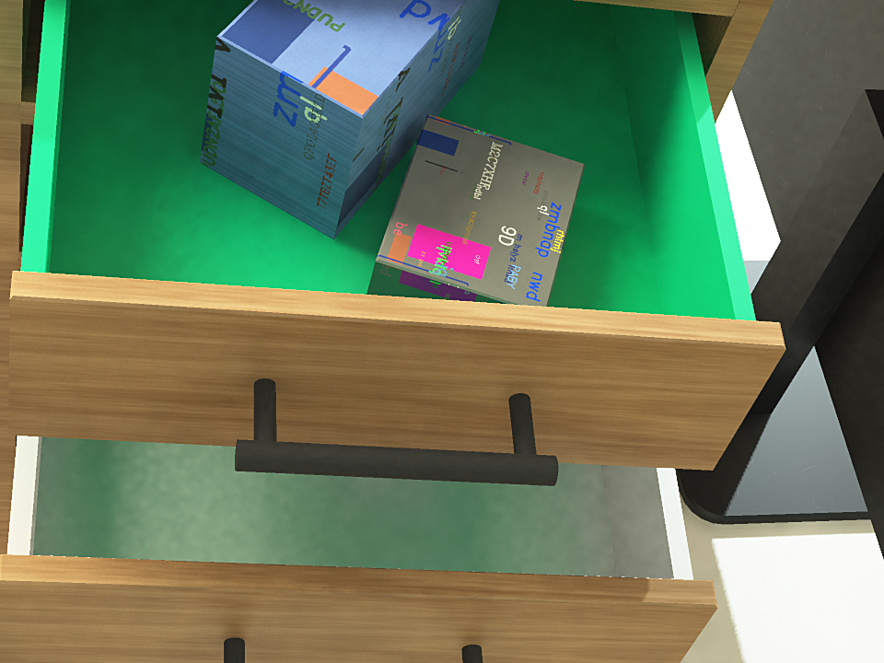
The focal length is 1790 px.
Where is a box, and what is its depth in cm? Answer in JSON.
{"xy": [477, 219], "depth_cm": 71.8}
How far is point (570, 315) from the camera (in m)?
0.626
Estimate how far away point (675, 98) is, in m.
0.746
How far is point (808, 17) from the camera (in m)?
1.198
